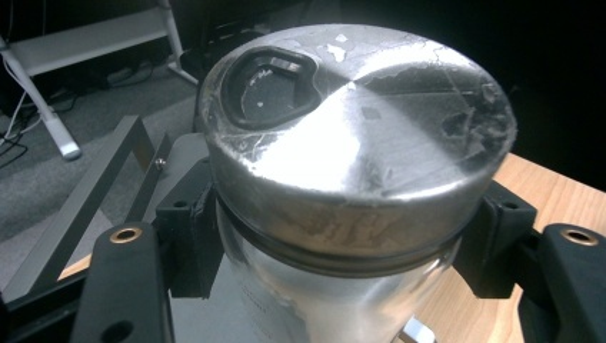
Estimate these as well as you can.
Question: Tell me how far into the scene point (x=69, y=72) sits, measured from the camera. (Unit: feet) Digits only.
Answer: 5.8

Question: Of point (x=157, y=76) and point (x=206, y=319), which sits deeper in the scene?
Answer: point (x=157, y=76)

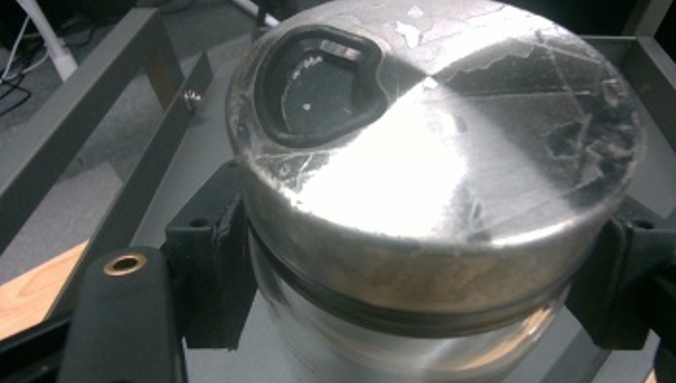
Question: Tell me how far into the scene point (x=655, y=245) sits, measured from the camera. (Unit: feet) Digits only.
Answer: 0.2

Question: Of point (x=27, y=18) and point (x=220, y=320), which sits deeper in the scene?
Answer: point (x=27, y=18)

